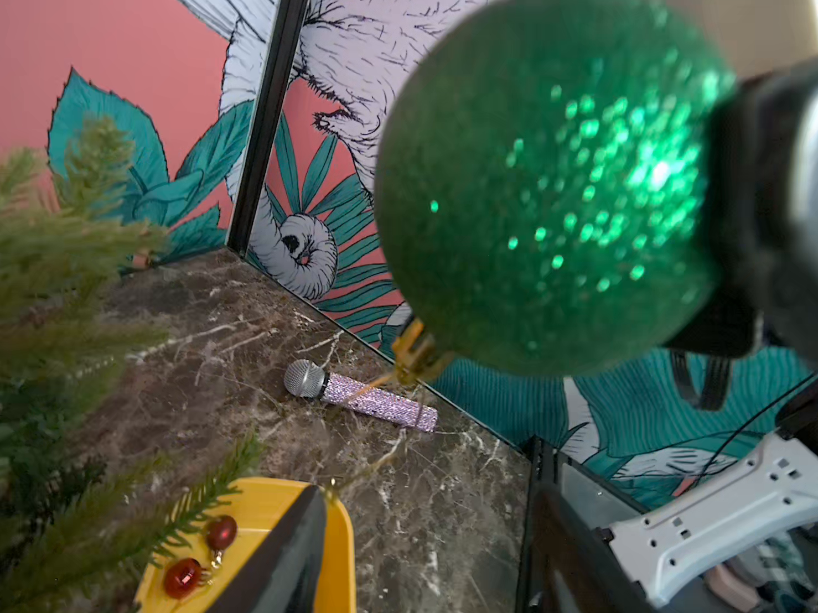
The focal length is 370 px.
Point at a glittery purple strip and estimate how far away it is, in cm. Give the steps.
Position in the image: (378, 404)
Edges: (326, 386), (435, 422)
Span in pixels = sqrt((435 - 326)**2 + (422 - 386)**2) = 115 px
Physical span ~ 18.4 cm
Depth = focal length * physical span / span in pixels = 370 * 18.4 / 115 = 59.2 cm
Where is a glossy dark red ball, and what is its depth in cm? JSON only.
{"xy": [183, 576], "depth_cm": 32.5}
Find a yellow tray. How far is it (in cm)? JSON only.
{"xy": [257, 507], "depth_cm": 37.7}
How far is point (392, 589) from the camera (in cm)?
40.7
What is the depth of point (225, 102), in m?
0.631
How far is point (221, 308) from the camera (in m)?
0.623
